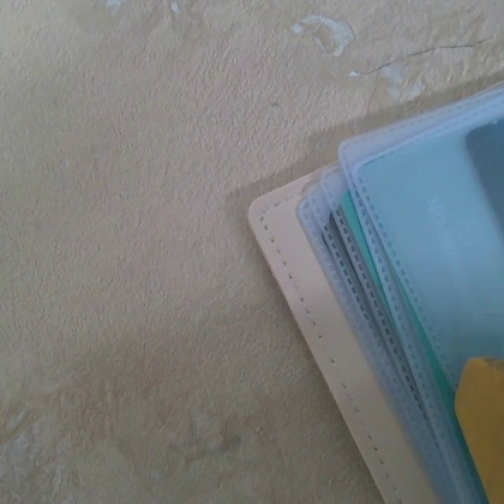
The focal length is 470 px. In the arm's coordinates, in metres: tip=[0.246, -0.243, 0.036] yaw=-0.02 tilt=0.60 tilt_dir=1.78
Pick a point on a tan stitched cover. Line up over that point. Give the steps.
Tan stitched cover: at (319, 330)
Going straight down, the gripper lands at: (235, 363)
Offset right in the picture ≈ 0.020 m
Offset up in the picture ≈ 0.008 m
Picture right, in the arm's axes = (cos(yaw), sin(yaw)) = (cos(-0.02), sin(-0.02)) = (1.000, -0.020)
Picture up, in the arm's axes = (-sin(yaw), cos(yaw)) = (0.020, 1.000)
Move = offset right × picture right + offset up × picture up = 0.020 × (1.000, -0.020) + 0.008 × (0.020, 1.000) = (0.020, 0.008) m
New position = tip + move = (0.246, -0.243) + (0.020, 0.008) = (0.266, -0.235) m
Distance to move = √(0.020² + 0.008²) = 0.022 m
Lined up before moving (within 0.02 m)? 0.022 ≥ 0.02, so no
